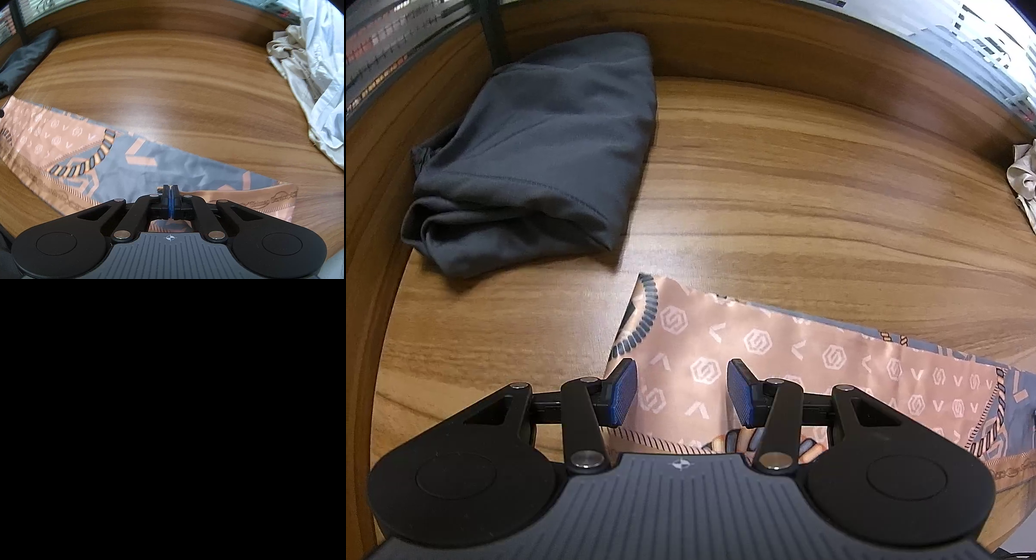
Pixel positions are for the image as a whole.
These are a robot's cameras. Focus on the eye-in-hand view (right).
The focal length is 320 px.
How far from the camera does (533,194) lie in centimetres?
17.9

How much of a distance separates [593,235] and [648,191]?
7.4 centimetres

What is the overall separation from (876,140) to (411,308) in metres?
0.54

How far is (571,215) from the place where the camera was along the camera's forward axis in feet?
0.63

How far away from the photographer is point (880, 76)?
0.32 metres

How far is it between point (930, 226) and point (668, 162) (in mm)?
285

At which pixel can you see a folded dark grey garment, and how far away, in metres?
(541,151), 0.199 metres

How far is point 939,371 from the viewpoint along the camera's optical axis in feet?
0.64

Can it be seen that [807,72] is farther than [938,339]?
Yes

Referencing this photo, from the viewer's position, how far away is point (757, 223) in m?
0.25

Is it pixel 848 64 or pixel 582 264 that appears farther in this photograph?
pixel 848 64

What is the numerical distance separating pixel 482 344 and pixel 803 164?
0.32 m

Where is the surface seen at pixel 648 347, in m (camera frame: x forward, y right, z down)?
(0.187, -0.021, 0.035)

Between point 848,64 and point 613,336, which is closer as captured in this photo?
point 613,336

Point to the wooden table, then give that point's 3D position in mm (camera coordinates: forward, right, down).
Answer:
(821, 194), at (269, 126, -85)

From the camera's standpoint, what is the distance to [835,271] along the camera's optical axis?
231 mm

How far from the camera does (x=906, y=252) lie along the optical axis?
0.25m

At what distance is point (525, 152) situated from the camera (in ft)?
0.64

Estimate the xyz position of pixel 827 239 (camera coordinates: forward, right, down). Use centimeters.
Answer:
(24.4, 11.7, -3.8)
